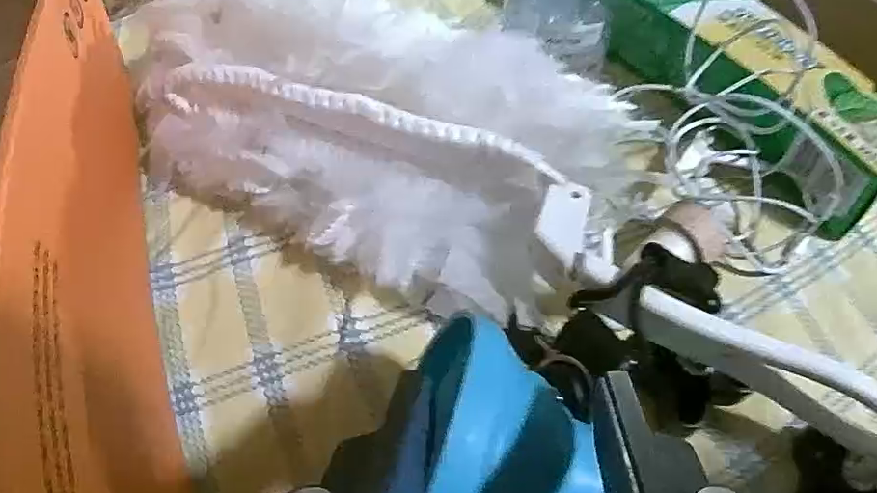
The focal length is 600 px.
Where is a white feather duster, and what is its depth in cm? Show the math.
Position in the image: (396, 139)
Endpoints: (328, 258), (412, 9)
Span in pixels = √((412 − 328)² + (258 − 9)²) = 263 px
Actual span ≈ 8.6 cm
Distance from the camera = focal length × actual span ÷ span in pixels = 600 × 8.6 ÷ 263 = 19.6 cm
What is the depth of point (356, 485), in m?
0.084
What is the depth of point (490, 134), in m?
0.181
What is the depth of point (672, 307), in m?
0.152
